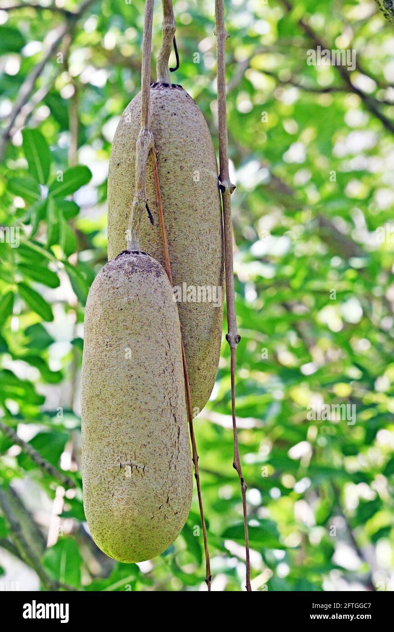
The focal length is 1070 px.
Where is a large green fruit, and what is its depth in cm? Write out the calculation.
Position in the image: (179, 217)
Edge pixels: (151, 85), (204, 403)
Apparent size = √((204 - 151)² + (403 - 85)²) = 322 px
True size ≈ 40.1 cm
Depth = focal length · true size / apparent size = 1070 · 40.1 / 322 = 133.3 cm
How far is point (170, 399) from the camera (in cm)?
119.9
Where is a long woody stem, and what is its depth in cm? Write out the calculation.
Position in the image: (186, 370)
Edge pixels: (154, 152), (208, 588)
Apparent size = √((208 - 154)² + (588 - 152)²) = 439 px
True size ≈ 52.6 cm
Depth = focal length · true size / apparent size = 1070 · 52.6 / 439 = 128.2 cm
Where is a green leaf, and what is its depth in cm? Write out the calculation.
Position in the image: (37, 155)
Edge pixels: (30, 129), (44, 184)
Apparent size = √((44 - 30)² + (184 - 129)²) = 57 px
True size ≈ 9.8 cm
Depth = focal length · true size / apparent size = 1070 · 9.8 / 57 = 184.0 cm
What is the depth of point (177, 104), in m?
1.352
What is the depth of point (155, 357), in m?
1.199
